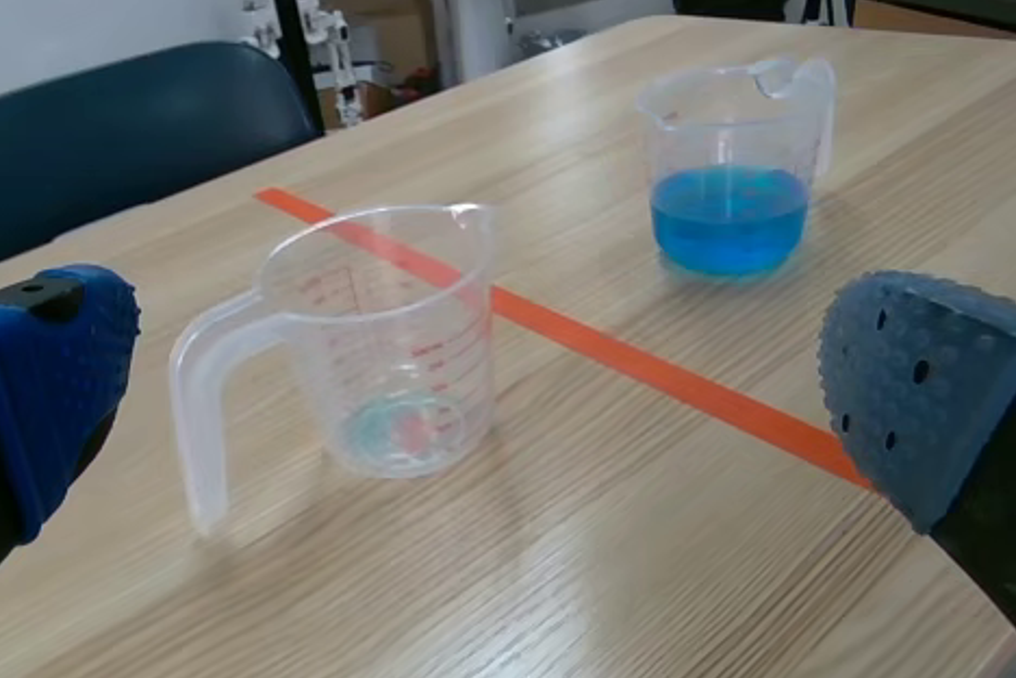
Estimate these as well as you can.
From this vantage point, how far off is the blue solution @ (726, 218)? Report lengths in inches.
16 in
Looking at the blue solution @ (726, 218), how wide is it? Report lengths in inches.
3 in
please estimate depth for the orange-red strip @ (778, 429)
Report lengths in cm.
34 cm
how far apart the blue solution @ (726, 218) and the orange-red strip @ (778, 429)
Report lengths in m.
0.12 m
